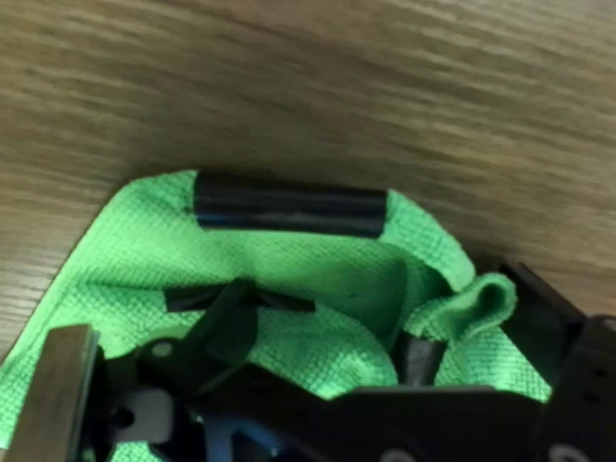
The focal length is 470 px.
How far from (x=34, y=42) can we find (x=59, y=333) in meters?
0.070

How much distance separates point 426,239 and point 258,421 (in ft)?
0.238

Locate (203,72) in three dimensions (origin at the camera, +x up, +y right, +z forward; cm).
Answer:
(4.1, -2.7, 12.0)

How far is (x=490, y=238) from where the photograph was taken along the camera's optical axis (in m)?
0.159

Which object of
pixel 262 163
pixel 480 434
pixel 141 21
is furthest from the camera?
pixel 262 163

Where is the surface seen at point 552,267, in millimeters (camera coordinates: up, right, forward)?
(-13, 86, 169)

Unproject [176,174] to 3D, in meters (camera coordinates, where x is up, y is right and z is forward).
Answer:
(0.015, -0.036, 0.127)

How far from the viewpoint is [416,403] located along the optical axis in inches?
3.54

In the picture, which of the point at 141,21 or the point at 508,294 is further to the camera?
the point at 508,294

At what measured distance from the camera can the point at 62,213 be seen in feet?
0.440

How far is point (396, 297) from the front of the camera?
0.152 metres

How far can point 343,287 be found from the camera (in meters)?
0.149

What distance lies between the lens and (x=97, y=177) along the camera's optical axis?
0.130m

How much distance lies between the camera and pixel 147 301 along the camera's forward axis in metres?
0.140

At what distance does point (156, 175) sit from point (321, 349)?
0.070 metres

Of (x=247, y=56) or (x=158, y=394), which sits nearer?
(x=158, y=394)

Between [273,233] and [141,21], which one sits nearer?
[141,21]

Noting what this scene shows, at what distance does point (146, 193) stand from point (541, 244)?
0.130m

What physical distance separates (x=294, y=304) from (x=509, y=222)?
0.249ft

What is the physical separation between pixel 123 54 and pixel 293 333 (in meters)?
0.092

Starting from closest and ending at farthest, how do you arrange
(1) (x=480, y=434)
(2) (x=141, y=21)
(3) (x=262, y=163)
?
1. (1) (x=480, y=434)
2. (2) (x=141, y=21)
3. (3) (x=262, y=163)

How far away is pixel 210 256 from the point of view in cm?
13.9

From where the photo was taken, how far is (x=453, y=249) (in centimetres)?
13.7
